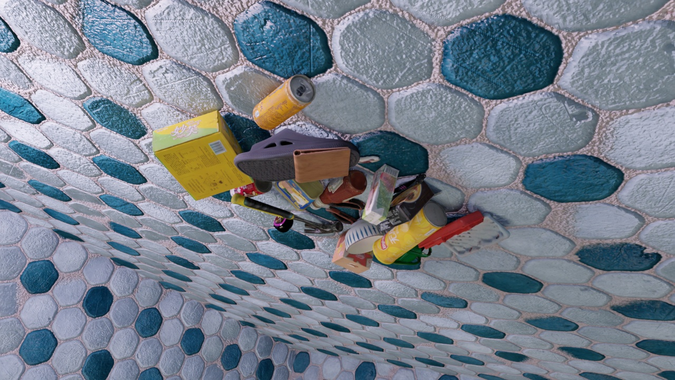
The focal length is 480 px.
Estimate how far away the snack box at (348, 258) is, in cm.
142.1
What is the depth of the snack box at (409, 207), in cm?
108.6
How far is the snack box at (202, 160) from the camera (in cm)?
111.6
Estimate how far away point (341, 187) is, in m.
1.14
